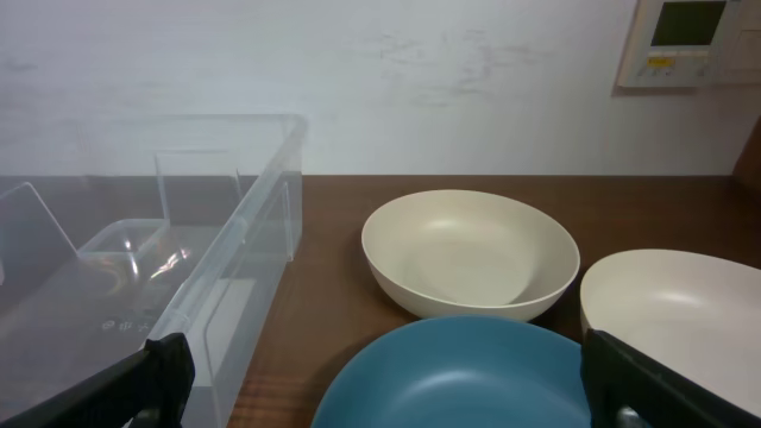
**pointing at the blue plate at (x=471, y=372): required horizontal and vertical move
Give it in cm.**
right: 6.7, down: 14.9

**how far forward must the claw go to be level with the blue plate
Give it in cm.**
13.3

